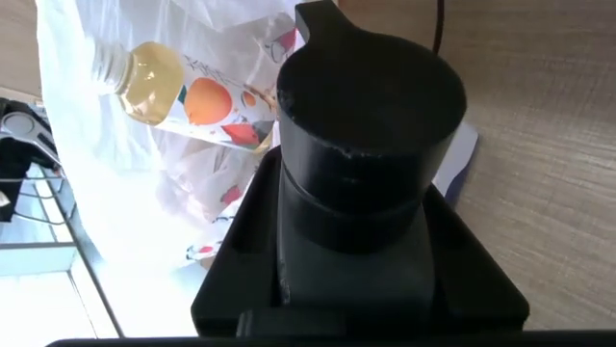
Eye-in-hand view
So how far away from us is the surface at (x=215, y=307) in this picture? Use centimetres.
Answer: 6.7
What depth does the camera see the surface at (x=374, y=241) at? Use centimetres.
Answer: 7.0
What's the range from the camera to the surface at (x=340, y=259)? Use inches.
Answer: 2.8
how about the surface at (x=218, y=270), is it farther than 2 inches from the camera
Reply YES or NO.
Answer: YES
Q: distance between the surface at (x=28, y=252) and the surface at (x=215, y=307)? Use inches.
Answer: 120.3
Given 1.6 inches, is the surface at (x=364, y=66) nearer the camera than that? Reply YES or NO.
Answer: NO
